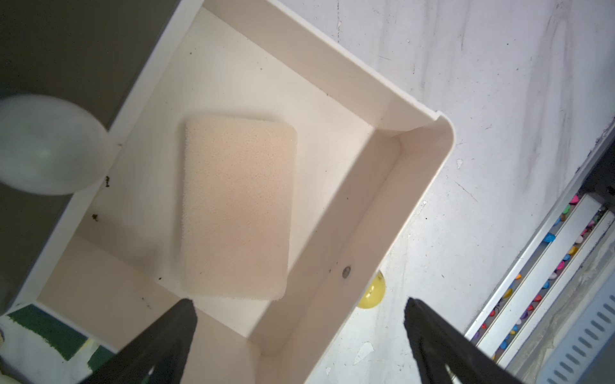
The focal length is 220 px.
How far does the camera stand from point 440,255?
0.242 metres

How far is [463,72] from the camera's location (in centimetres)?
23.4

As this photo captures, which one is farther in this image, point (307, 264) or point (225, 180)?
point (307, 264)

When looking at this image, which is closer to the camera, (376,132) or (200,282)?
(200,282)

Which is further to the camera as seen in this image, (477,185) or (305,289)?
(477,185)

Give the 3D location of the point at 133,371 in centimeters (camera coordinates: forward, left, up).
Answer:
(6.1, 4.8, -4.9)

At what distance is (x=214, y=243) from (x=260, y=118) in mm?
90

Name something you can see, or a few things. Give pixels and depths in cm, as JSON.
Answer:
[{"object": "cream drawer", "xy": [415, 159], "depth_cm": 13.8}, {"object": "yellow knob", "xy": [372, 296], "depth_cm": 14.1}, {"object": "peach sponge", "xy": [236, 206], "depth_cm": 14.2}]

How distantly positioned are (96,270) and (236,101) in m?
0.147

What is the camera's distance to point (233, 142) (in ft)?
0.452

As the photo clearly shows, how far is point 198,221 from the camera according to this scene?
142 millimetres

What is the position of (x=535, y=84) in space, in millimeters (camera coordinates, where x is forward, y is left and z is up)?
(232, -251, 106)

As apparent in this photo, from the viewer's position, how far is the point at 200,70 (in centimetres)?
16.0

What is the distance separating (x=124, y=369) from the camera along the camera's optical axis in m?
0.059

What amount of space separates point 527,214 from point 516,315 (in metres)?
0.109

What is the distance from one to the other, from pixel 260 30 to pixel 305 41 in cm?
3.9

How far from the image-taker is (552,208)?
0.237 meters

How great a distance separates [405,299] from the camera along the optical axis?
244mm
